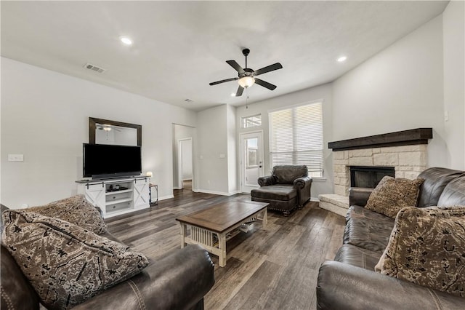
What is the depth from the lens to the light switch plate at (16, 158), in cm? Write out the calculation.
Edge pixels: (7, 157), (23, 157)
Real size parallel to the image plane ≈ 27.8 cm
Apparent size = 23 - 7 = 16 px
Focal length ≈ 180 px
Distance = focal length × real size / apparent size = 180 × 27.8 / 16 = 312.8 cm
